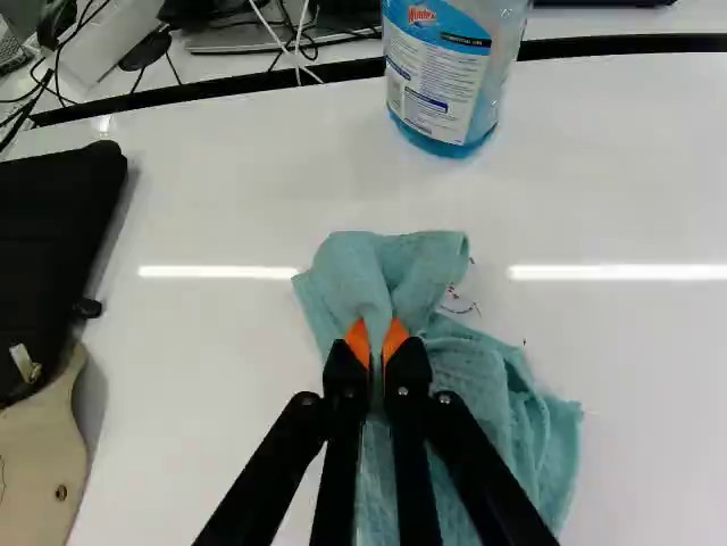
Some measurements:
Estimate depth: the towel at [489, 386]. [centimeters]
16.0
Depth reading at point [406, 113] (centimeters)?
25.0
What's nearer the camera in this picture, point [487, 481] or point [661, 461]?
point [487, 481]
How far is point [294, 361] from where the picture was taken (centimeters)?
22.1
please estimate depth for point [140, 431]
[centimeters]
21.7
Could you tell me how far apart the towel at [489, 386] and point [140, 431] really are (centimeters)?
27.2
depth of point [174, 457]
[centimeters]
20.7
Along the viewing direction, how far away is point [223, 171] (centimeters)?
30.1
